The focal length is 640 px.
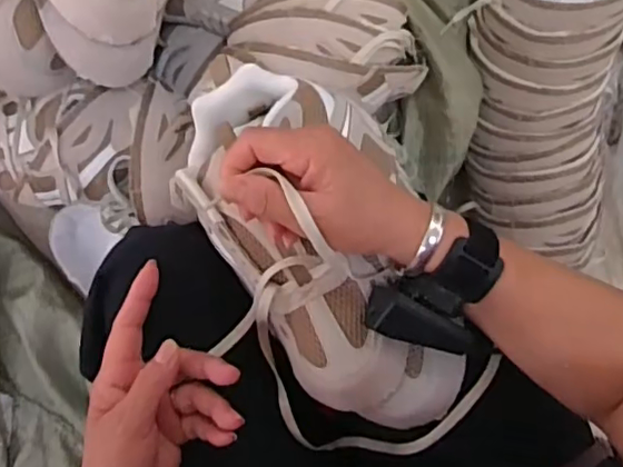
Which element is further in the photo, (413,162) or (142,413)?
(413,162)

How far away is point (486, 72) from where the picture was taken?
71.3 cm

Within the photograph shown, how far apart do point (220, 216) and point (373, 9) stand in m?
0.27

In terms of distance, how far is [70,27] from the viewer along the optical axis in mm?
503

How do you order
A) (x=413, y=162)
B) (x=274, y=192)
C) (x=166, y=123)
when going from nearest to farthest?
(x=274, y=192) < (x=166, y=123) < (x=413, y=162)

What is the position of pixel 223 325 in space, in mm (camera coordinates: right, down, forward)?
(-64, 66, 458)

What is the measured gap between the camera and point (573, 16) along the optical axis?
0.64 meters

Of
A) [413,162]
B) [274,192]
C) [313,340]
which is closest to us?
[274,192]

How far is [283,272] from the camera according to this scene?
1.418ft

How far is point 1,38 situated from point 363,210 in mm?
342

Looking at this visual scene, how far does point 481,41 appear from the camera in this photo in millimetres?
706

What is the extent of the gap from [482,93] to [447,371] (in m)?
0.37

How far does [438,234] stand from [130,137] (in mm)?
335

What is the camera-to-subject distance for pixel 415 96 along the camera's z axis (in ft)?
2.38

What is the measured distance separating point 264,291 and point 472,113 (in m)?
0.39

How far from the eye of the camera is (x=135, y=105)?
1.982 ft

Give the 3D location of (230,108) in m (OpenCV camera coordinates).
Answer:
(-0.060, -0.093, 0.472)

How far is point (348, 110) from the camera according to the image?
460mm

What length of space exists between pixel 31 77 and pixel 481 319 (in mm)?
410

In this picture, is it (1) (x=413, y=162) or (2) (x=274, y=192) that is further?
(1) (x=413, y=162)

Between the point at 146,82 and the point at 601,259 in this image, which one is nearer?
the point at 146,82

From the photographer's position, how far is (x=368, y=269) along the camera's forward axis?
1.428 feet

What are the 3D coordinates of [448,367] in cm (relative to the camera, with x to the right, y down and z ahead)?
(9.8, 9.5, 45.2)
